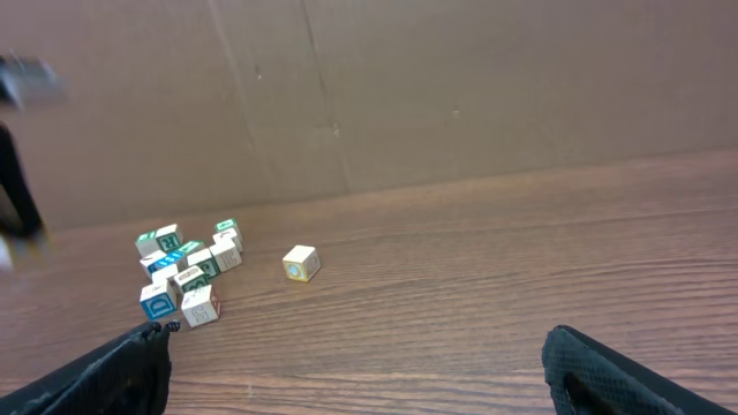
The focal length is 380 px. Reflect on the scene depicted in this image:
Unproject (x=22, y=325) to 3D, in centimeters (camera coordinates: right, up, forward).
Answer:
(-44.6, -15.6, 48.2)

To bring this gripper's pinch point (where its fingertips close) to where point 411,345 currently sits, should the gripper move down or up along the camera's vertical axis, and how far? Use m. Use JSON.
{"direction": "down", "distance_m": 0.086}

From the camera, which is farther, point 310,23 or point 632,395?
point 310,23

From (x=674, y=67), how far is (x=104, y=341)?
789 mm

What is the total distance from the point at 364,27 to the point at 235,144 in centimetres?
29.6

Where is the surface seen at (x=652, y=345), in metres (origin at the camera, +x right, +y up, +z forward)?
(0.214, -0.104, 0.277)

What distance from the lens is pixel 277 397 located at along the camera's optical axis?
30.6 cm

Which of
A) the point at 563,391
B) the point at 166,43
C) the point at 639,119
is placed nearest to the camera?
the point at 563,391

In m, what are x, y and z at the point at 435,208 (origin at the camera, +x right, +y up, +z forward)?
(0.101, -0.003, 0.544)

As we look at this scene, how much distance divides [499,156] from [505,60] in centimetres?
14.2

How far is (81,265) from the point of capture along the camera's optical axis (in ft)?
2.003

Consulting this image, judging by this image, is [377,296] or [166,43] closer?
[377,296]

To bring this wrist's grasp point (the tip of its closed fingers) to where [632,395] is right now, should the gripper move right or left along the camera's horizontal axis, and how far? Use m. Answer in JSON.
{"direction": "right", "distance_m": 0.049}

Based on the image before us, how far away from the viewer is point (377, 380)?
30.0 centimetres

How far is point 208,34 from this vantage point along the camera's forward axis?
568 millimetres

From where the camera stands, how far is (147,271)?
0.498 metres

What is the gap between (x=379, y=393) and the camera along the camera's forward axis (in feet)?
0.950

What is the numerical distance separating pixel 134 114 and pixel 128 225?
225 mm

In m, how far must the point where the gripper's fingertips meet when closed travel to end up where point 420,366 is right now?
0.235

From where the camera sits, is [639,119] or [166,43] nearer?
[639,119]

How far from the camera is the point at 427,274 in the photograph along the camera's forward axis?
40.9 cm

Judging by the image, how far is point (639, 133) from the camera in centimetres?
54.1

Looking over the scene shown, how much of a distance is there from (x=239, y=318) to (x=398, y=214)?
258 mm

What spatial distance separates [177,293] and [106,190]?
1.444 feet

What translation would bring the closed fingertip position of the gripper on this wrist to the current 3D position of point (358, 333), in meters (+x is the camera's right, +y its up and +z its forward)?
(-0.007, -0.085, 0.257)

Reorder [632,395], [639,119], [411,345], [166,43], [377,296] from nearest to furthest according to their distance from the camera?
[632,395] → [411,345] → [377,296] → [639,119] → [166,43]

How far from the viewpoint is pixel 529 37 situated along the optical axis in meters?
0.506
